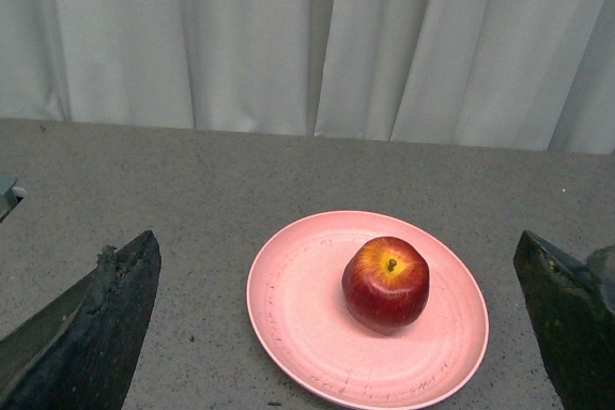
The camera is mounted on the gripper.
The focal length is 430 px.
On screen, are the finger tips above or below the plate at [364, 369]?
Above.
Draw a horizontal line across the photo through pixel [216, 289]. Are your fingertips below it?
No.
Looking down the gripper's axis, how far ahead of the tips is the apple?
About 19.0 centimeters.
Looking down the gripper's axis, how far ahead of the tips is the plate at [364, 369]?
About 15.2 centimeters.
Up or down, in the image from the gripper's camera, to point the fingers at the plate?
Down.
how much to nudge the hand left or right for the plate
Right by 5.1 centimeters.
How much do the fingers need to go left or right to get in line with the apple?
Right by 6.9 centimeters.
